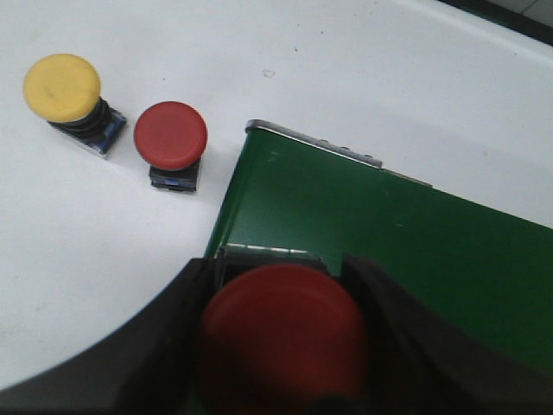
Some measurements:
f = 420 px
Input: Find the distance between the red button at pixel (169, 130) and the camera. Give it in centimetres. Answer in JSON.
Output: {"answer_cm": 22.7}
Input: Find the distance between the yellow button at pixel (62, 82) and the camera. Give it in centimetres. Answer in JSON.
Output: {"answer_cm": 22.5}
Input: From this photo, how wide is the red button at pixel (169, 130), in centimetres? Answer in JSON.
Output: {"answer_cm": 3.8}
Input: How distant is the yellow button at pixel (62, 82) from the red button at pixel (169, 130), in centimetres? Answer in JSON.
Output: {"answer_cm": 6.1}
